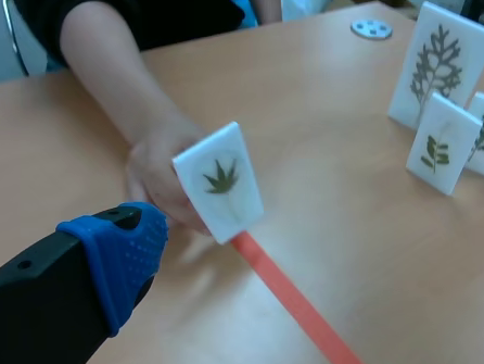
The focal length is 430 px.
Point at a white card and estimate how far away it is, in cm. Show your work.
Location: (215, 172)
Edge pixels: (192, 203), (252, 168)
Apparent size = √((252 - 192)² + (203 - 168)²) = 69 px
True size ≈ 5.7 cm
Distance from the camera = focal length · true size / apparent size = 430 · 5.7 / 69 = 35.5 cm
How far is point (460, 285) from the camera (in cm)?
39.3
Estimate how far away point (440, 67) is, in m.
0.503
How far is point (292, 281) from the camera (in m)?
0.375
